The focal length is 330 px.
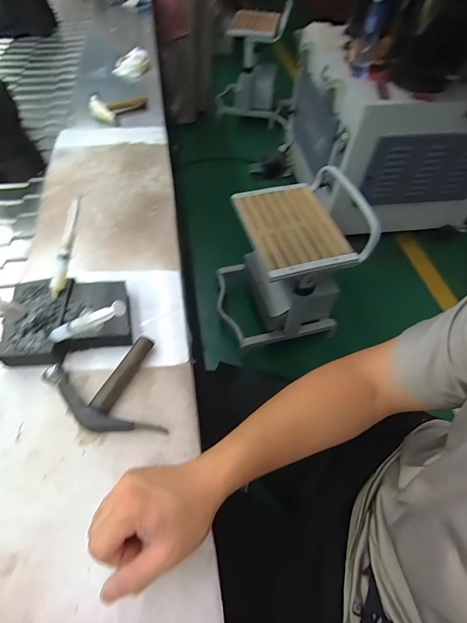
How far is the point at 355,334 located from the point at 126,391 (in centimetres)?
137.0

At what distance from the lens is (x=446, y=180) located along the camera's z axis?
141.6cm

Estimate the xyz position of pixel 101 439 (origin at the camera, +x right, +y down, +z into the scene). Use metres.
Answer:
(-0.158, 0.154, 0.393)

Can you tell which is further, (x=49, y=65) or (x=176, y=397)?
(x=49, y=65)

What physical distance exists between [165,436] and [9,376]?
0.22m

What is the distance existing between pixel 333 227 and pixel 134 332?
0.77 metres

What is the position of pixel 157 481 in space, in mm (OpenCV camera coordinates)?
(-71, 158, 304)

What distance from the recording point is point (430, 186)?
4.694ft

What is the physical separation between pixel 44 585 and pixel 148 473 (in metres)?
0.15

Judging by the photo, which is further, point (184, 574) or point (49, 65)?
point (49, 65)

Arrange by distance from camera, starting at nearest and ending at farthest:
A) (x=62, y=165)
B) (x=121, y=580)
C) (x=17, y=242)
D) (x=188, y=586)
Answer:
(x=121, y=580), (x=188, y=586), (x=17, y=242), (x=62, y=165)

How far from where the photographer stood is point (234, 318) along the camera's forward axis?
126.7 cm

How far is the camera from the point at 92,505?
1.166 ft

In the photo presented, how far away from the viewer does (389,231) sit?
64.68 inches

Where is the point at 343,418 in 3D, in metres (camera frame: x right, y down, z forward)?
(0.132, 0.129, 0.393)

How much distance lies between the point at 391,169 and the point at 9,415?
147.0cm

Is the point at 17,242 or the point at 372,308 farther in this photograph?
the point at 372,308

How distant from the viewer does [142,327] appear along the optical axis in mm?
482

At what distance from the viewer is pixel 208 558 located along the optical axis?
1.116 feet

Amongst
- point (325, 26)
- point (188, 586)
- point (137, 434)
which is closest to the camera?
point (188, 586)

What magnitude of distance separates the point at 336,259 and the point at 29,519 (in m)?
0.85

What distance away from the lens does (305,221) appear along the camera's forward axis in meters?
1.03

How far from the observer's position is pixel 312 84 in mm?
1505
